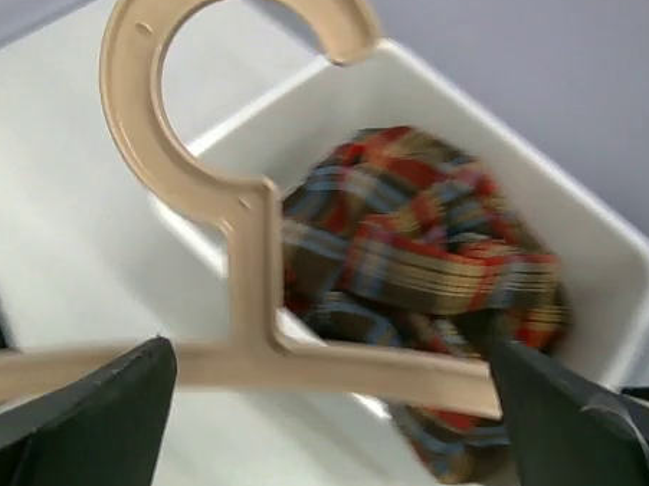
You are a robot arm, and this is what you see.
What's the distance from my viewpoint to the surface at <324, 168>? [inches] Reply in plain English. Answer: Roughly 19.2 inches from the viewpoint.
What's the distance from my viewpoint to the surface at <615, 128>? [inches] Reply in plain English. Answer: Roughly 24.3 inches from the viewpoint.
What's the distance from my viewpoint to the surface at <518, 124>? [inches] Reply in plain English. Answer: Roughly 27.5 inches from the viewpoint.
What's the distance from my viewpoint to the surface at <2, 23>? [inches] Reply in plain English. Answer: Roughly 25.5 inches from the viewpoint.
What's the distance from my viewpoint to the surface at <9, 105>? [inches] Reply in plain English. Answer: Roughly 23.9 inches from the viewpoint.
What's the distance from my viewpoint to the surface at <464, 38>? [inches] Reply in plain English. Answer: Roughly 26.6 inches from the viewpoint.
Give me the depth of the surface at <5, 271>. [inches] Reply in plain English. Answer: It's 20.4 inches away.
